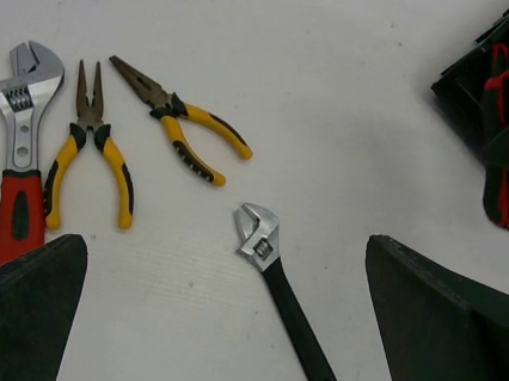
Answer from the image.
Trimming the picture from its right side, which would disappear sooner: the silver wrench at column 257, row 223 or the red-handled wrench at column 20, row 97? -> the silver wrench
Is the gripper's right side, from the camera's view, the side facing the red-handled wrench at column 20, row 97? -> no
